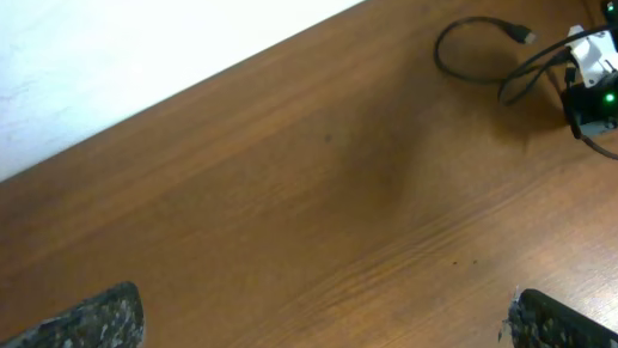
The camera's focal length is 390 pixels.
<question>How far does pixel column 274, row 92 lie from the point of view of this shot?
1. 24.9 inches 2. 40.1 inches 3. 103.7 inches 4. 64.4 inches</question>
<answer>1.</answer>
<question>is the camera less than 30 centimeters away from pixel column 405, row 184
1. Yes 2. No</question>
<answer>2.</answer>
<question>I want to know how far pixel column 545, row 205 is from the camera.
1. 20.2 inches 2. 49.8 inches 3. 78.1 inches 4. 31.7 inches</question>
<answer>1.</answer>
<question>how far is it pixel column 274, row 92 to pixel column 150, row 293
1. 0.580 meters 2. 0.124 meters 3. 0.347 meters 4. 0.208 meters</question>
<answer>3.</answer>
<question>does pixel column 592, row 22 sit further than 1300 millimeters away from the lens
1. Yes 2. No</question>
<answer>2.</answer>
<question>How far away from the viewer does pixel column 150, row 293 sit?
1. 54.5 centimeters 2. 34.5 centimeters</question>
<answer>1.</answer>
